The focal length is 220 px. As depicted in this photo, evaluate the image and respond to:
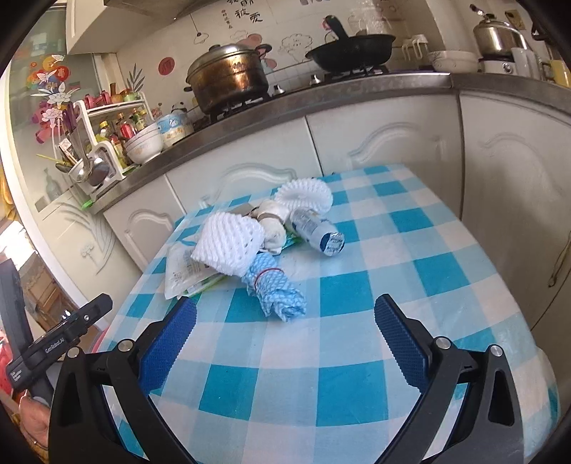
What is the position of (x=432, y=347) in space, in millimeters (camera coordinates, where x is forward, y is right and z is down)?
(61, 55, 41)

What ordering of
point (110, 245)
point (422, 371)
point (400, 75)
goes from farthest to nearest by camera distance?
point (110, 245) → point (400, 75) → point (422, 371)

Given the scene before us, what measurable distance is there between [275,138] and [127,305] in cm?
48.1

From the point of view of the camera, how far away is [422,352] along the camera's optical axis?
6.0 centimetres

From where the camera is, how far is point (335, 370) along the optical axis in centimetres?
16.0

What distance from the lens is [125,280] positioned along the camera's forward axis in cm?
77.9

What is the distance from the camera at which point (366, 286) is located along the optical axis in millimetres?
225

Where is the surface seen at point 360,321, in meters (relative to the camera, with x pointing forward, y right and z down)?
(0.193, 0.071, 0.082)

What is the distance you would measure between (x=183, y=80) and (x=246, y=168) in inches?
30.63

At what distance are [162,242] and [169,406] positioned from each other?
0.644 metres

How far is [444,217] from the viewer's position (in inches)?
10.39

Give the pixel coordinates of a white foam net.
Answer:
[228,246]

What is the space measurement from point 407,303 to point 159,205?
68.8 centimetres

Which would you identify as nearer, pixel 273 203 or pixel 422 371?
pixel 422 371

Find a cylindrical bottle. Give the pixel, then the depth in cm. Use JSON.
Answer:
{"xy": [318, 231], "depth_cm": 27.0}

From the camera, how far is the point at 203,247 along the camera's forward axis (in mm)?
237

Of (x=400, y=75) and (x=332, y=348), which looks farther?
(x=400, y=75)

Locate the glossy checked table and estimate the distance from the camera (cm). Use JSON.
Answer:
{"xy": [356, 392], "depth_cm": 13.7}

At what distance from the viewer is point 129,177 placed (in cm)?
53.1

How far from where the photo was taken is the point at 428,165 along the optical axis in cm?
46.8
